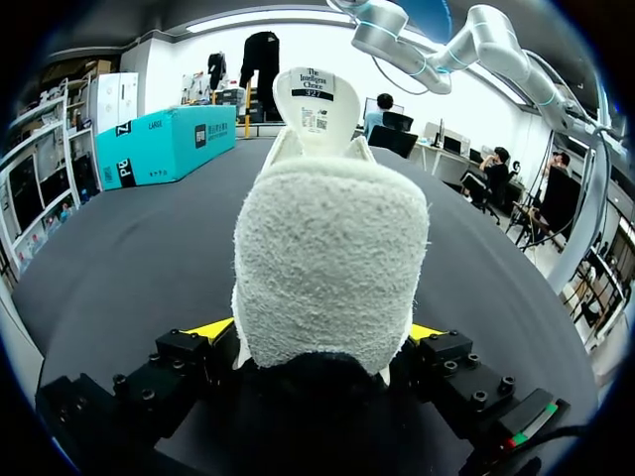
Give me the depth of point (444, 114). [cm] 255.8 cm or so.
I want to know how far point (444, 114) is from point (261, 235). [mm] Just about 3976 mm.
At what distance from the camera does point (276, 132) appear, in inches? The camera is 110.1 in from point (276, 132).
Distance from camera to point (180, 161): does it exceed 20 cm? yes
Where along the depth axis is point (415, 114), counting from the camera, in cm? Roughly 261.7 cm from the viewpoint.
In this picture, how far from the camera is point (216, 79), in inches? Estimated at 67.9 in.
